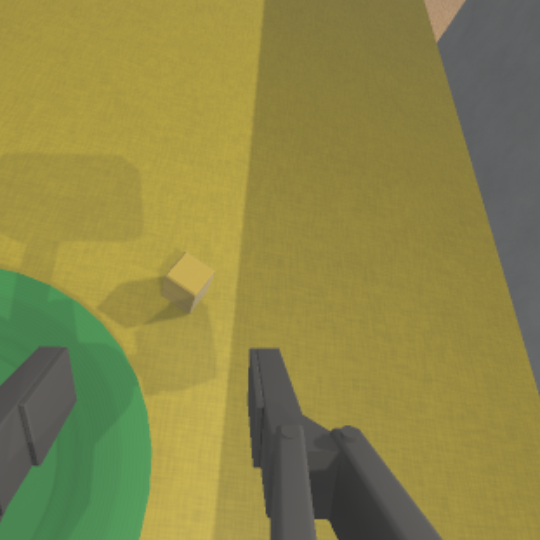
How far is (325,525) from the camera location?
219 millimetres

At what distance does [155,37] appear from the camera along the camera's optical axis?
40.8cm

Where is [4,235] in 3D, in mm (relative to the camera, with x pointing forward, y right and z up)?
(244, -181, 22)

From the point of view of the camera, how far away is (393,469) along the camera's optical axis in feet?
0.820

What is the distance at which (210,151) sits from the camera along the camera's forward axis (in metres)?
0.347

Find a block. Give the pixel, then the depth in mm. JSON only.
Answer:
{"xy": [186, 282], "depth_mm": 238}

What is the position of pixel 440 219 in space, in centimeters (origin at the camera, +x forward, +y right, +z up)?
(39.5, 15.4, 4.3)

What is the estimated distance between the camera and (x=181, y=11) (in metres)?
0.446

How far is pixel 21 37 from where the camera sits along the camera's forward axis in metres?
0.347

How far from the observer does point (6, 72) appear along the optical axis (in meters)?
0.320

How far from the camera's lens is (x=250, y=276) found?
29.2cm

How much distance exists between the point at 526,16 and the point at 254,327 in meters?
0.834
